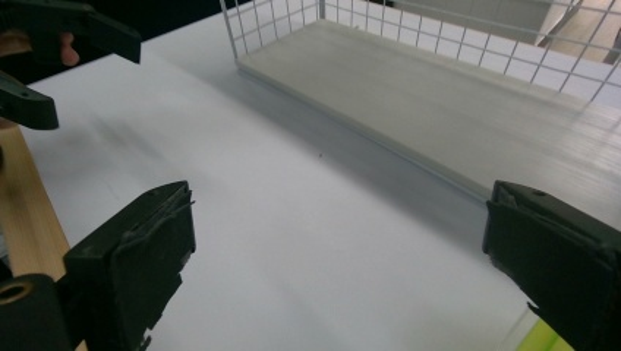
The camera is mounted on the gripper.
Input: From where this photo was taken, how far away is point (238, 161)?
Options: 28.7 centimeters | 50.4 centimeters | 16.3 centimeters | 88.6 centimeters
Output: 28.7 centimeters
Input: Give the depth of point (552, 92) relative to the camera.
Options: 16.2 centimeters | 52.6 centimeters | 29.2 centimeters
Output: 29.2 centimeters
Input: Pick the farther one: point (251, 209) or point (223, 97).
Options: point (223, 97) | point (251, 209)
Output: point (223, 97)
Input: Can you tell how far point (144, 212) is from the camera?
Options: 72.9 centimeters | 33.3 centimeters | 6.9 centimeters | 15.2 centimeters
Output: 6.9 centimeters
Input: When you look at this photo, can you tell me which of the two, point (612, 225) or point (447, 126), is positioned farther away from the camera that took it?
Options: point (447, 126) | point (612, 225)
Output: point (447, 126)
